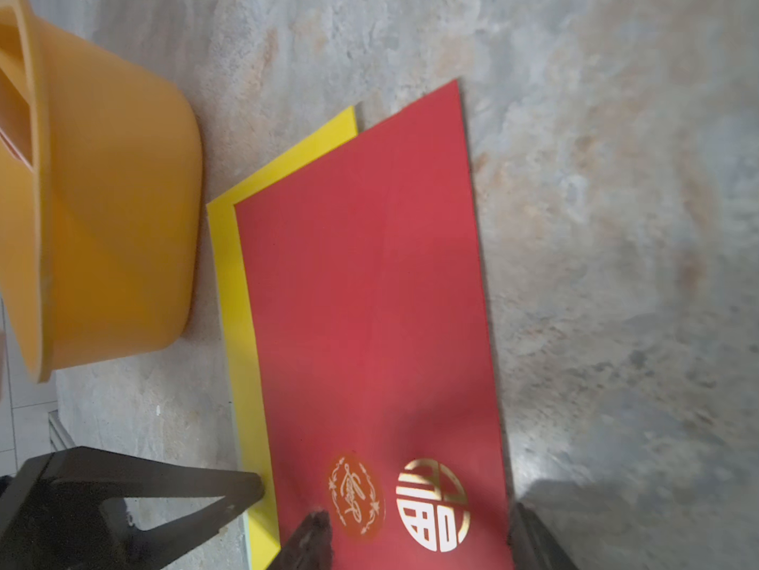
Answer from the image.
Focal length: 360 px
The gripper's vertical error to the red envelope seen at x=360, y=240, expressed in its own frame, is 0.055 meters up.
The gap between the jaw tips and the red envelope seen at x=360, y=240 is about 0.085 meters.
